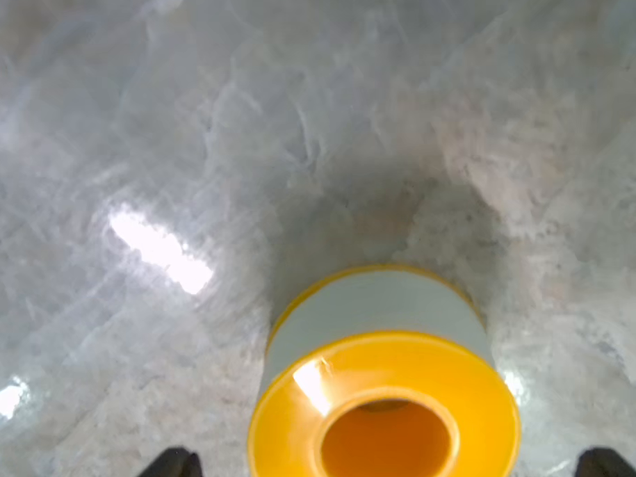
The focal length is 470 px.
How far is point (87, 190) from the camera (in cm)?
10.4
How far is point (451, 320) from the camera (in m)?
0.098
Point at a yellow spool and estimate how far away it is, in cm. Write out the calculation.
Pixel: (362, 456)
Edge pixels: (248, 459), (492, 360)
Size in the image = sqrt((492 - 248)^2 + (459 - 360)^2) = 263 px
Real size ≈ 5.5 cm
Distance from the camera = focal length * real size / size in the image = 470 * 5.5 / 263 = 9.8 cm
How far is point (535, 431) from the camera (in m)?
0.138
